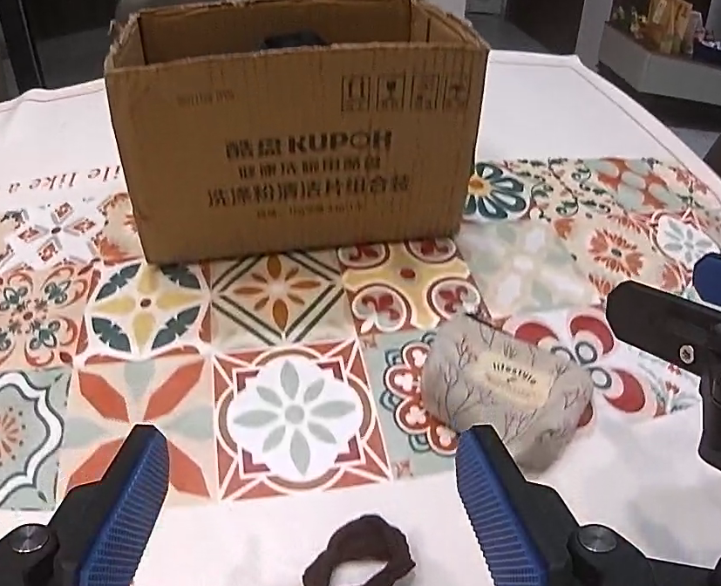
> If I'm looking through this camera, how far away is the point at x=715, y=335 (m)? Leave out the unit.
0.107
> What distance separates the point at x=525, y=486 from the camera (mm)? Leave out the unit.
96
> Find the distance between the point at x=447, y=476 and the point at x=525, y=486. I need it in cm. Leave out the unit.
18.4
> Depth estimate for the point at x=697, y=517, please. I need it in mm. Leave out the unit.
249
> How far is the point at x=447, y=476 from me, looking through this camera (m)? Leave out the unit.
0.269
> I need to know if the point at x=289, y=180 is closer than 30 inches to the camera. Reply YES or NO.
YES
